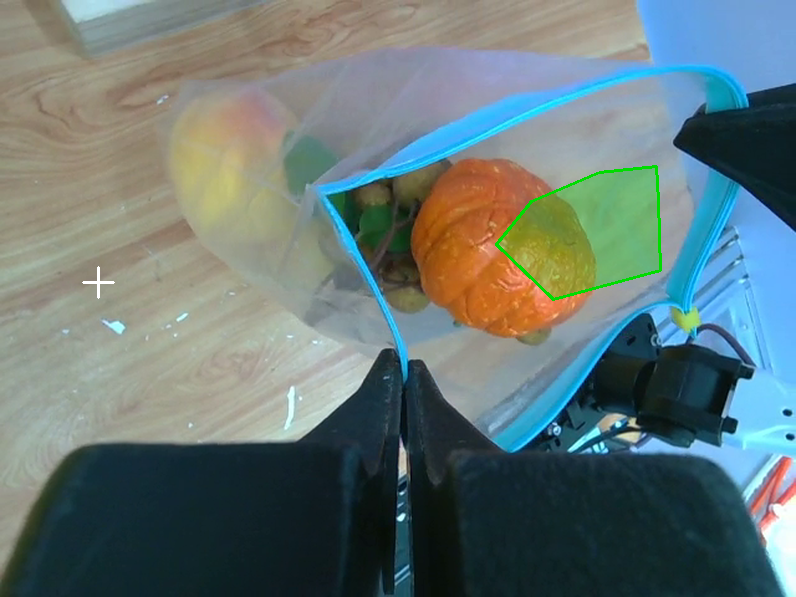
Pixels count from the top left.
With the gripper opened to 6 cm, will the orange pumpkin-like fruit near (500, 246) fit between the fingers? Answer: Nope
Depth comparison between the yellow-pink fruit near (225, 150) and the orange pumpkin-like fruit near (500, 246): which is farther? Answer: The yellow-pink fruit
